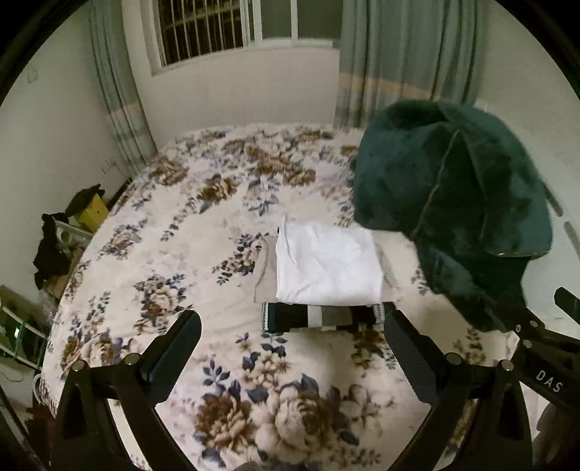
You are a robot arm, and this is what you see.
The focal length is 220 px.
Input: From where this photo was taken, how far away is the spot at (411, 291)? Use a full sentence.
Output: From the viewpoint of this photo, the spot at (411, 291) is 46.8 cm away.
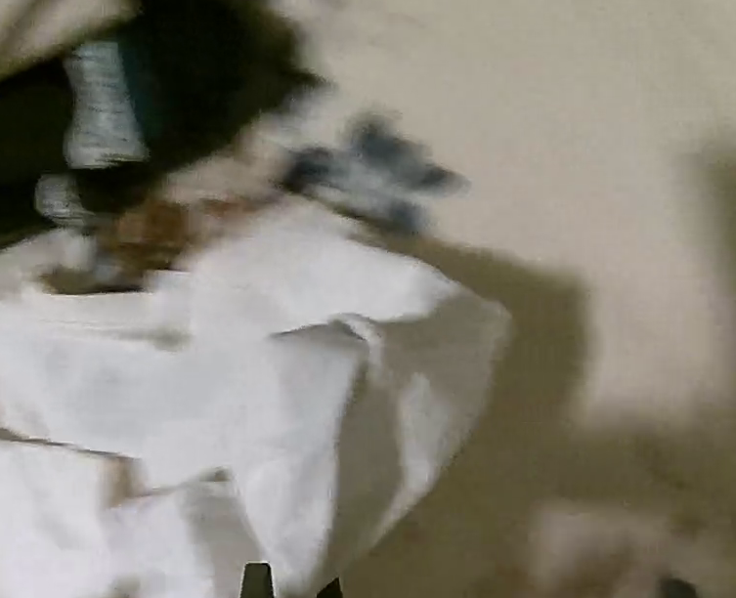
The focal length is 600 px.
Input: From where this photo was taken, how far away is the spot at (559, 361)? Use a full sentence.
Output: From the viewpoint of this photo, the spot at (559, 361) is 19.8 cm away.
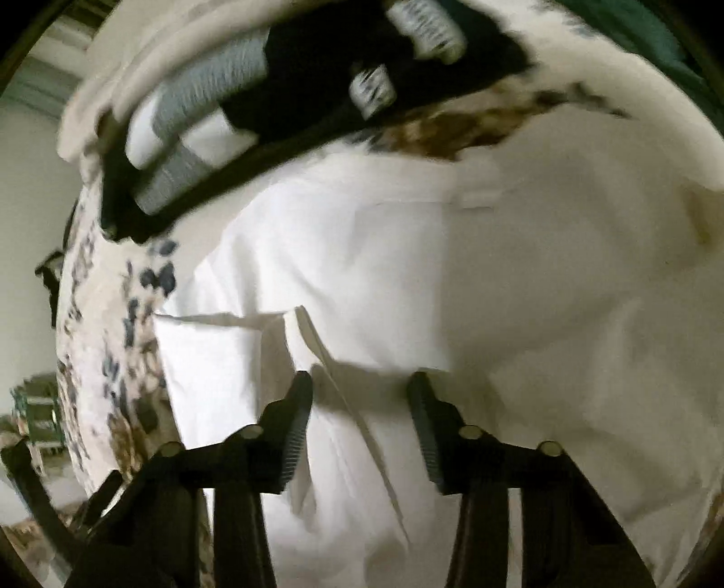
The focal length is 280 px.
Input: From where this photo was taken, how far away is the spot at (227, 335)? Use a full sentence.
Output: From the viewpoint of this photo, the spot at (227, 335) is 14.3 cm away.
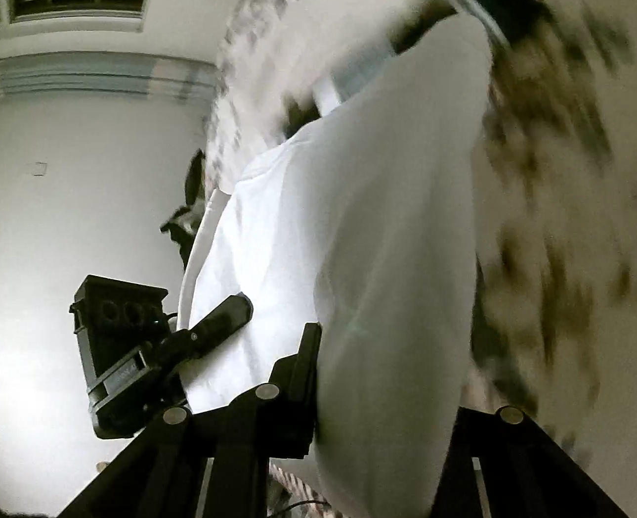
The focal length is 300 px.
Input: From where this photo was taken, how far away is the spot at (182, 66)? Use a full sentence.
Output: From the viewpoint of this photo, the spot at (182, 66) is 140.2 cm away.
